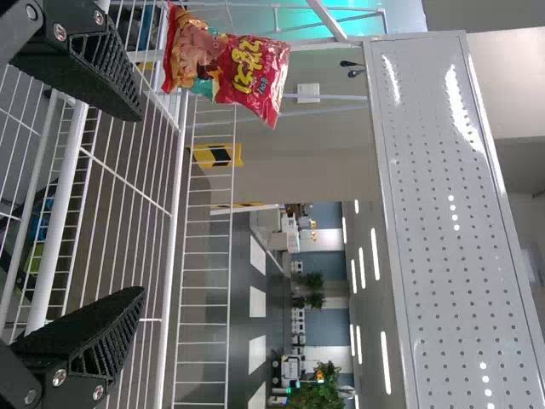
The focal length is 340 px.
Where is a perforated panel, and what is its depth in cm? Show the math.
Position in the image: (460, 212)
Edge pixels: (387, 235), (511, 217)
Size in pixels = √((511 - 387)² + (235 - 217)²) = 125 px
Real size ≈ 19.1 cm
Depth = focal length · real size / size in pixels = 340 · 19.1 / 125 = 52.0 cm
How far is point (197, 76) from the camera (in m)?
0.55
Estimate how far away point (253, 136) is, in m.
1.77
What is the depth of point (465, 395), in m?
0.44
